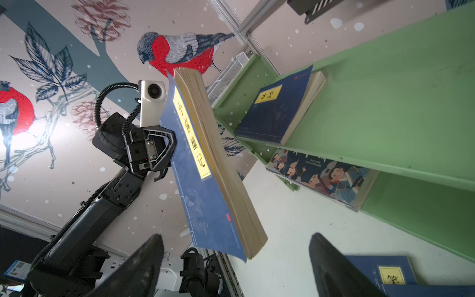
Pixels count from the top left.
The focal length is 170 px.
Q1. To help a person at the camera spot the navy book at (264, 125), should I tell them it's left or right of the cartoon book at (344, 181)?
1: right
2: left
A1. 2

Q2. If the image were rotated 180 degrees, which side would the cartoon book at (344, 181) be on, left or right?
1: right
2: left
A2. 2

